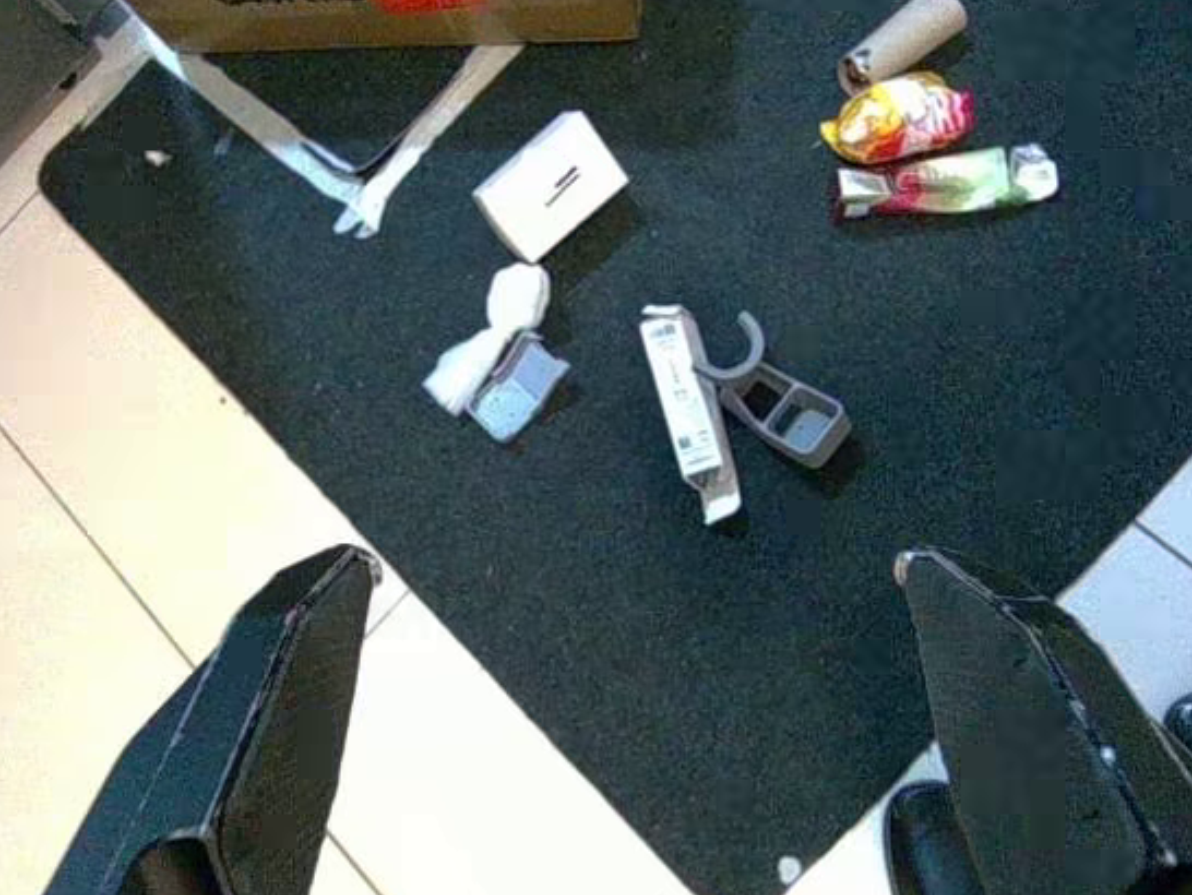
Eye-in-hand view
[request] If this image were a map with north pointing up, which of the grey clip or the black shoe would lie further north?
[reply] The grey clip.
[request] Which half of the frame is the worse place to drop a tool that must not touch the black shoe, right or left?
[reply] Right.
